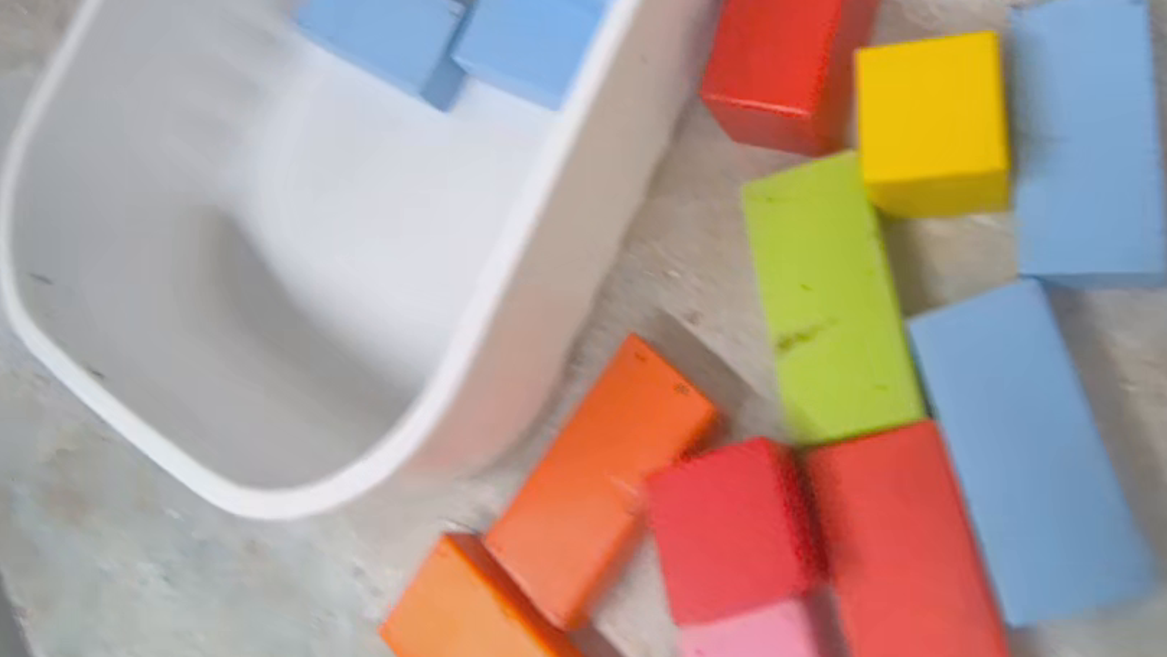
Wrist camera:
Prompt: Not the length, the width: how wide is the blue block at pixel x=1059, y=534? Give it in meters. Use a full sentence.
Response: Edge to edge, the blue block at pixel x=1059, y=534 spans 0.029 m.

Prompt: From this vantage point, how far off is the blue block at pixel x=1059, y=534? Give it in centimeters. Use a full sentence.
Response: The distance from the camera to the blue block at pixel x=1059, y=534 is 19.4 cm.

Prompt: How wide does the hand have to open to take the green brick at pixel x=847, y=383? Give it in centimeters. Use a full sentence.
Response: In reality, the green brick at pixel x=847, y=383 is 2.9 cm wide.

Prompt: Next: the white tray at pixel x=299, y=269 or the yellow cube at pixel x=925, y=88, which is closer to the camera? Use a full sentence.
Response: Between the yellow cube at pixel x=925, y=88 and the white tray at pixel x=299, y=269, the nearer to the camera turns out to be the yellow cube.

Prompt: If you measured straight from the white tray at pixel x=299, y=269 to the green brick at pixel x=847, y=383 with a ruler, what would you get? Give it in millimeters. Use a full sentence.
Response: Measured point to point, the white tray at pixel x=299, y=269 and the green brick at pixel x=847, y=383 are 178 mm apart.

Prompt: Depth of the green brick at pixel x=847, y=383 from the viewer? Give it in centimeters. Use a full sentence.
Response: In camera coordinates, the green brick at pixel x=847, y=383 has a depth of 21.7 cm.

